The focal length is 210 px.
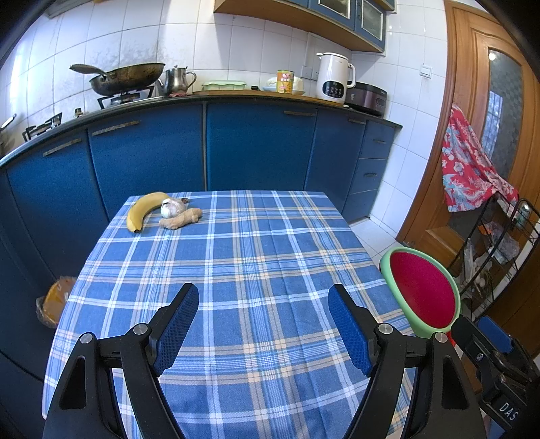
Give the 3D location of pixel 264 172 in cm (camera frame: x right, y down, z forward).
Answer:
(-0.2, -23.4, 81.7)

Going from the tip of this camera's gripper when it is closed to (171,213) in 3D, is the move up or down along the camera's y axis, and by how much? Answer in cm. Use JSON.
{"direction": "up", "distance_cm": 7.0}

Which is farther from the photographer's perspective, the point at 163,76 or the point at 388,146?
the point at 388,146

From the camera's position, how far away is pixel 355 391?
17.7 centimetres

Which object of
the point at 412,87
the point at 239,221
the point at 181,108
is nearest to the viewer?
the point at 239,221

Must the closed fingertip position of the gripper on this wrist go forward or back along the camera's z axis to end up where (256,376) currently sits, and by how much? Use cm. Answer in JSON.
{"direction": "forward", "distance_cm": 6.5}

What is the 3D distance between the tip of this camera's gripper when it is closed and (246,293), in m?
0.173

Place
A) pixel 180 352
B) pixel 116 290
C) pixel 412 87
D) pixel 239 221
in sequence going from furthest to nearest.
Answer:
pixel 412 87
pixel 239 221
pixel 116 290
pixel 180 352

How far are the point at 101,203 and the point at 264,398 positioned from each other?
710 millimetres

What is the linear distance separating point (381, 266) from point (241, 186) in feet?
1.946

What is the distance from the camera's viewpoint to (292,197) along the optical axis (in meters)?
0.536

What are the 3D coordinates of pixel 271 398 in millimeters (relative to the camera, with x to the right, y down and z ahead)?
(6, 184, 174)

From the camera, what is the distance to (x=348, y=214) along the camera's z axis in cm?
135.2

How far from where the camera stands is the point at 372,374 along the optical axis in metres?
0.054

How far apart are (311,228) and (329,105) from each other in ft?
2.094

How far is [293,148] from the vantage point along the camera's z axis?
812 millimetres

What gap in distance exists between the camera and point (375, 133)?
101.3cm

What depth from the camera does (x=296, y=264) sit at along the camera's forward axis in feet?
1.143

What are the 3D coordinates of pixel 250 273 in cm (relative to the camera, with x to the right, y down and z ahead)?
(-2.4, 6.7, 32.4)

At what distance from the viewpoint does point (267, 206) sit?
0.484 m

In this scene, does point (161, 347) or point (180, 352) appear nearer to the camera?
point (161, 347)

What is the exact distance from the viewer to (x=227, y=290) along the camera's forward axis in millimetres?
293

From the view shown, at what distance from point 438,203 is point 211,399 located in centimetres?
147.9

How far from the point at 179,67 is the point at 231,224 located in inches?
38.30

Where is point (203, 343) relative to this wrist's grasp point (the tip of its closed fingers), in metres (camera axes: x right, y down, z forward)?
(-0.076, 0.105, 0.091)

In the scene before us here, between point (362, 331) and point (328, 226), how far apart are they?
388 millimetres
